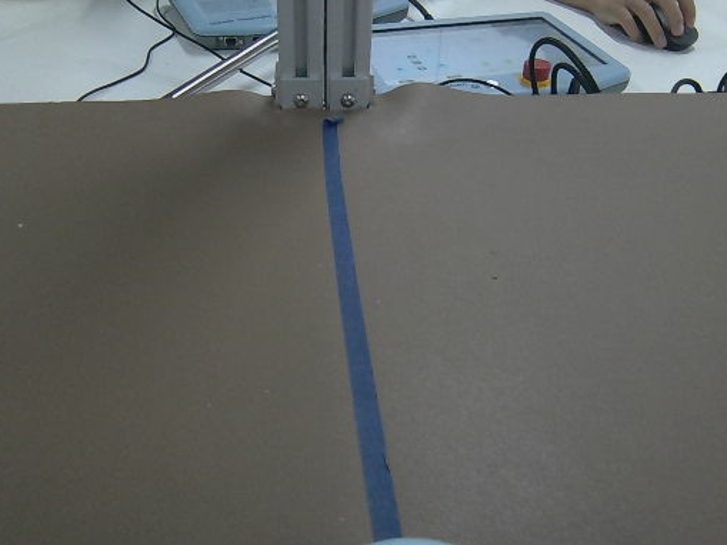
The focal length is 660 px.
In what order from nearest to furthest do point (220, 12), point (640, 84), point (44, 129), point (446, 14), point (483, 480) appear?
point (483, 480) < point (44, 129) < point (640, 84) < point (220, 12) < point (446, 14)

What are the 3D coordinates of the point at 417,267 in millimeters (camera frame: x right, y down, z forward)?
(27, -2, 331)

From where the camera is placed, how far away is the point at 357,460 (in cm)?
24.1

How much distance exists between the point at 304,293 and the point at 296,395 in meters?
0.063

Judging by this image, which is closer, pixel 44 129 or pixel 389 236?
pixel 389 236

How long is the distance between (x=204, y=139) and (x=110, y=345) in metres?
0.185

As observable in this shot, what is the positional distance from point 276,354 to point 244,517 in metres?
0.076

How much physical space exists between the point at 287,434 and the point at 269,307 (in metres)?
0.073

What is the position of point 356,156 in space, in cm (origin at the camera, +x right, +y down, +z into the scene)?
(-0.4, -7.3, 41.3)

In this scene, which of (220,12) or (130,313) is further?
(220,12)

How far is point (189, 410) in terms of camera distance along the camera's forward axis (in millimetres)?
257

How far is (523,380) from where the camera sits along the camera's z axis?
10.80 inches

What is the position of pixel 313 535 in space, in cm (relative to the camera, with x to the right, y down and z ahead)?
(-1.6, 8.7, 21.8)

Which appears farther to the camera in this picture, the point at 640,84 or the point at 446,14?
the point at 446,14

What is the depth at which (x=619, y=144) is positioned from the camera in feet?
1.430

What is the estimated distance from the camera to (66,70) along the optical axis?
2.481 feet

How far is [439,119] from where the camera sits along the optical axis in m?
0.456

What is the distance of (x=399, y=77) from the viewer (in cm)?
69.7

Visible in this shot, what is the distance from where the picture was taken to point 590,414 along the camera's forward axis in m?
0.261

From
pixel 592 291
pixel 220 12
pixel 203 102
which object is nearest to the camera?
pixel 592 291

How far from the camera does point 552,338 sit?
0.967 ft

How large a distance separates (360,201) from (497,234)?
79mm

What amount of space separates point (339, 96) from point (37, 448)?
29.5 cm
